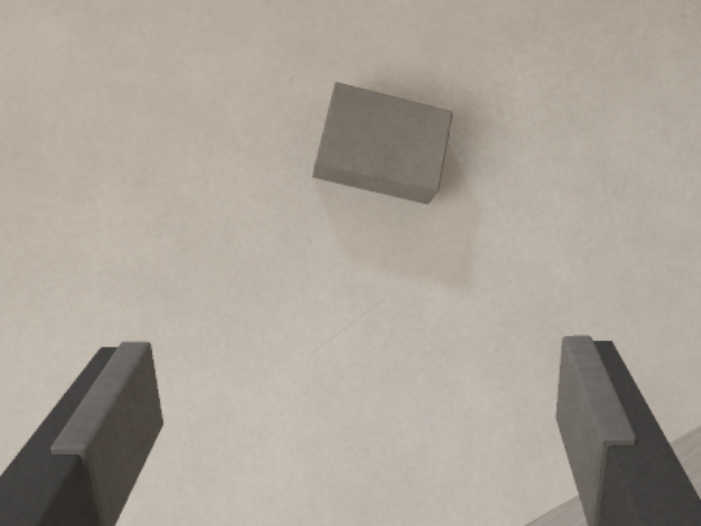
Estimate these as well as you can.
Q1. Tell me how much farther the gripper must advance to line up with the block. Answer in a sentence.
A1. The block is 22 cm ahead.

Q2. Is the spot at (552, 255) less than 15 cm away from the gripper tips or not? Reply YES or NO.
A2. NO

